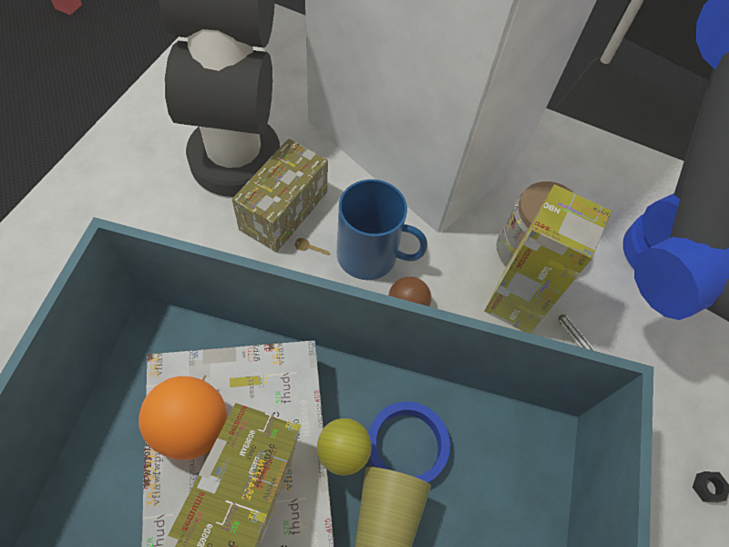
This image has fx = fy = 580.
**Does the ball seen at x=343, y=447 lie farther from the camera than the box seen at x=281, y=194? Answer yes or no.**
No

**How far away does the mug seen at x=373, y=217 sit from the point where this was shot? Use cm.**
81.3 cm

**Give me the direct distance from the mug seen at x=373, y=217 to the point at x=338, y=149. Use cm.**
15.9 cm

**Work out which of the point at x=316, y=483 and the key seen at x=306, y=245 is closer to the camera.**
The point at x=316, y=483

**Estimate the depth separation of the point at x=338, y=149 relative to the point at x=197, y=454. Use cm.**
34.6 cm

